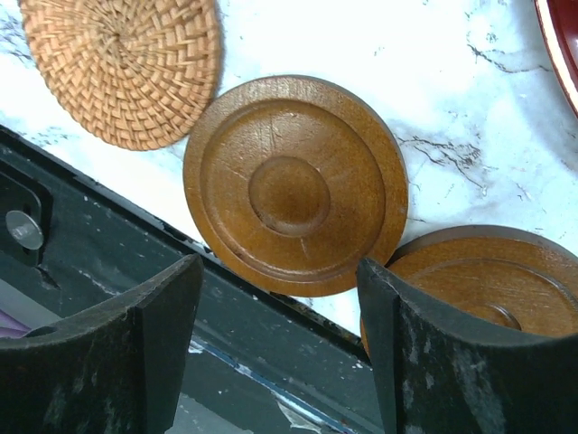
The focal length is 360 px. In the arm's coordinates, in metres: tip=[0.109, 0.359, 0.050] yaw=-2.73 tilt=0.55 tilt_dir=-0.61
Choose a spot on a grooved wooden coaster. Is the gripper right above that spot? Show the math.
Grooved wooden coaster: pixel (295, 183)
Spot straight below the gripper: (299, 235)
Error right in the image ≈ -0.002 m
Error up in the image ≈ 0.026 m
Image right, in the arm's axes = (cos(yaw), sin(yaw)) = (cos(-2.73), sin(-2.73)) = (-0.916, -0.400)
Image up, in the arm's axes = (-sin(yaw), cos(yaw)) = (0.400, -0.916)
Move = error right × image right + error up × image up = -0.002 × (-0.916, -0.400) + 0.026 × (0.400, -0.916) = (0.012, -0.023) m
Goal = tip + move = (0.109, 0.359) + (0.012, -0.023) = (0.121, 0.336) m
Distance to move = √(0.012² + (-0.023)²) = 0.026 m
Lined up (within 0.02 m)? 0.026 ≥ 0.02, so no
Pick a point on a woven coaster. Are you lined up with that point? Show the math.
Woven coaster: pixel (131, 67)
Spot straight below the gripper: (299, 235)
Error right in the image ≈ -0.080 m
Error up in the image ≈ 0.079 m
Image right, in the arm's axes = (cos(yaw), sin(yaw)) = (cos(-2.73), sin(-2.73)) = (-0.916, -0.400)
Image up, in the arm's axes = (-sin(yaw), cos(yaw)) = (0.400, -0.916)
Move = error right × image right + error up × image up = -0.080 × (-0.916, -0.400) + 0.079 × (0.400, -0.916) = (0.105, -0.040) m
Goal = tip + move = (0.109, 0.359) + (0.105, -0.040) = (0.214, 0.319) m
Distance to move = √(0.105² + (-0.040)²) = 0.112 m
Lined up (within 0.02 m)? 0.112 ≥ 0.02, so no
